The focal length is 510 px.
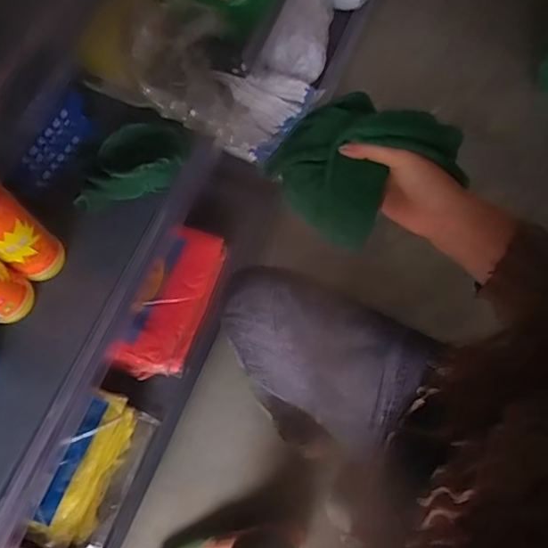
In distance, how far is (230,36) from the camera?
69.6cm

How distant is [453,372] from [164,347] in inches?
17.05

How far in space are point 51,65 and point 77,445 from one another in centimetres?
51.7

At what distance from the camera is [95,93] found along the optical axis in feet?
2.090

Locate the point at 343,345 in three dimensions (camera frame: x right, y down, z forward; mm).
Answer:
(73, 75, 532)

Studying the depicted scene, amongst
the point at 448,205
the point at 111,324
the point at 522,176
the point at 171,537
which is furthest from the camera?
the point at 522,176

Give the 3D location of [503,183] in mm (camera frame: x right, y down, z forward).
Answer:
(536, -213, 1185)

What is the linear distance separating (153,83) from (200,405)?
1.951ft

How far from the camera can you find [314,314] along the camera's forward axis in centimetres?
54.1

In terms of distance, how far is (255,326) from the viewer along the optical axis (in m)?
0.552

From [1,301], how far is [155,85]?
317 millimetres

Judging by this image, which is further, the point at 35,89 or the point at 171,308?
the point at 171,308

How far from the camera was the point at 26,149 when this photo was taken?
61.0 cm

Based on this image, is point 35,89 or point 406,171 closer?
point 406,171

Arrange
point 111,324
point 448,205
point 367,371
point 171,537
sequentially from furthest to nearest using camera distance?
point 171,537 > point 111,324 > point 367,371 > point 448,205

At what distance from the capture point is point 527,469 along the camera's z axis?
258 millimetres

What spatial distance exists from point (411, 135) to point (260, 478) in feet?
2.309

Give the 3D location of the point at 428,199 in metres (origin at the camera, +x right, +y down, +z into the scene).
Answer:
(0.126, -0.061, 0.412)

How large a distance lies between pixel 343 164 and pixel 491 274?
0.154 meters

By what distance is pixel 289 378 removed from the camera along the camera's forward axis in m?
0.552

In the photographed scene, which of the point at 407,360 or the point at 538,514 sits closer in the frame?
the point at 538,514

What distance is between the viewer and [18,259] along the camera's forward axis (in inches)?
21.42

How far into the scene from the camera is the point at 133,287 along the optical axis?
0.817 metres
